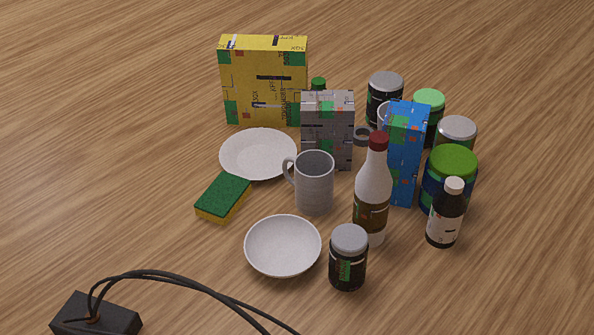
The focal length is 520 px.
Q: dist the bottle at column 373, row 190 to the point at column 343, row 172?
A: 23.8 centimeters
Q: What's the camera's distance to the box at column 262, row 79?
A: 107.8 centimeters
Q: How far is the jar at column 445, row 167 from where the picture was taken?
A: 89.0 centimeters
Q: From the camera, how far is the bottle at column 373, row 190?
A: 82.4 centimeters
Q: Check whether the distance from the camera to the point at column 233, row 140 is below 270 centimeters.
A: yes
